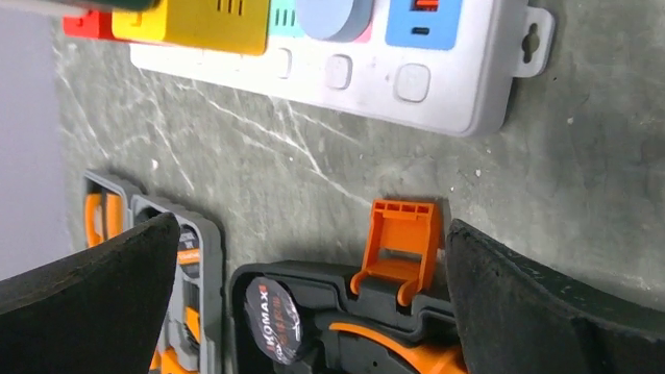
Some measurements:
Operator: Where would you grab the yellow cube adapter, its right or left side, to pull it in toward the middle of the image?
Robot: right
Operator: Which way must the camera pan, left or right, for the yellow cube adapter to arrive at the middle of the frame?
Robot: left
